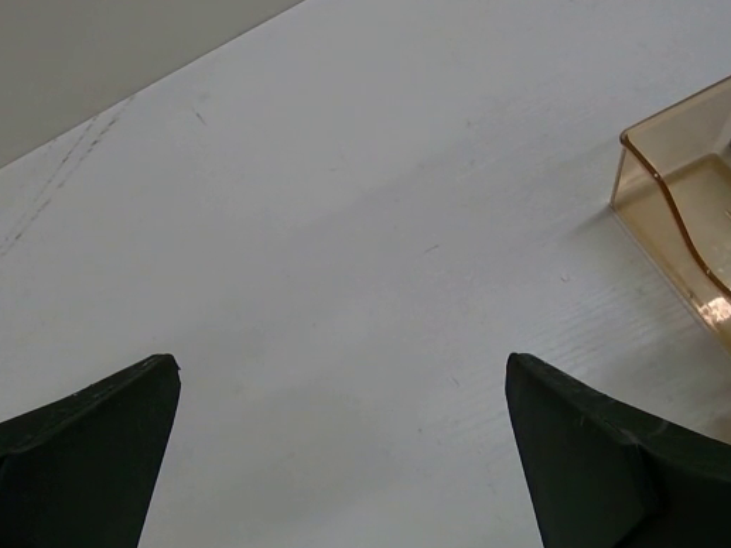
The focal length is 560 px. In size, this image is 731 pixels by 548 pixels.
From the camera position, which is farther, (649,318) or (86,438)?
(649,318)

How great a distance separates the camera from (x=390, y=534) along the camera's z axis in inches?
11.20

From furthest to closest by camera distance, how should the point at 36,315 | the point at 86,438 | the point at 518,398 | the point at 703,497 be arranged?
1. the point at 36,315
2. the point at 518,398
3. the point at 86,438
4. the point at 703,497

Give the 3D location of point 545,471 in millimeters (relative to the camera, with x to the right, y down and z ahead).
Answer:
(39, 43, 117)

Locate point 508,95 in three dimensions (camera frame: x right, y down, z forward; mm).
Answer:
(99, -124, 392)

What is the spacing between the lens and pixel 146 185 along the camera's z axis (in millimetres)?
433

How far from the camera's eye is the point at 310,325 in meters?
0.349

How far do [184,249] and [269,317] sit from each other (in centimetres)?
9.1

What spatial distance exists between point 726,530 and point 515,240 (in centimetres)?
29.3

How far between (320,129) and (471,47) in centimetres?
12.8

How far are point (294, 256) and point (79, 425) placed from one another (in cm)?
27.9

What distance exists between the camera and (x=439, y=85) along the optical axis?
1.346ft

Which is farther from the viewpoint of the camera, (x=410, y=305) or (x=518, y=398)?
(x=410, y=305)

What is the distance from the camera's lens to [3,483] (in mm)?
76

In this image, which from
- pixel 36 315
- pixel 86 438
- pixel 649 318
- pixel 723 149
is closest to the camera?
pixel 86 438

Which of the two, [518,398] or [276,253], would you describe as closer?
[518,398]

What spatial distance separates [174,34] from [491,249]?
0.314 m

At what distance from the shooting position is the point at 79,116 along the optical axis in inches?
18.69

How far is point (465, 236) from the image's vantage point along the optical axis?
352mm

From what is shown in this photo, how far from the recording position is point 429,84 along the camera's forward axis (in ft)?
1.355

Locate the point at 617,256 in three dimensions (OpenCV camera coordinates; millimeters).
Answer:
(147, -10, 324)

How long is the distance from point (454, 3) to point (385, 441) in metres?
0.339

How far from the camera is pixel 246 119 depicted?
439 mm
